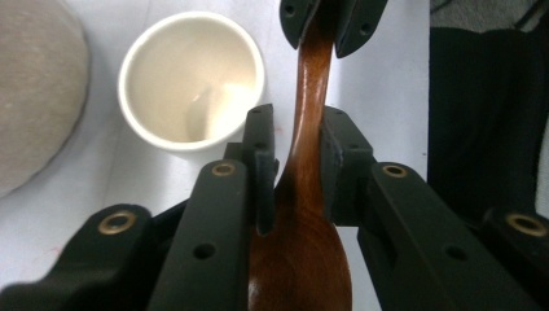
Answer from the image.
To push the cup off the nearer of the photo's left and right edges, which side of it do I poke, right or left? Format: JSON

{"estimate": "right"}

Which way should the cup slide to get farther from the centre of the photo, left or right? Format: JSON

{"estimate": "left"}

